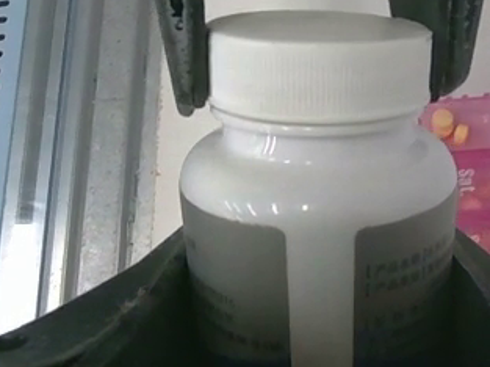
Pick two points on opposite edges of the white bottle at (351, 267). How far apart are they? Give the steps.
Actual size ≈ 4.5 cm
Edges: (188, 262), (446, 271)
Size in the image = sqrt((446 - 188)^2 + (271 - 262)^2) = 258 px
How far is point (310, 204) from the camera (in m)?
0.091
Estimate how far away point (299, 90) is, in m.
0.090
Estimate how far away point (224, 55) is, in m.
0.094
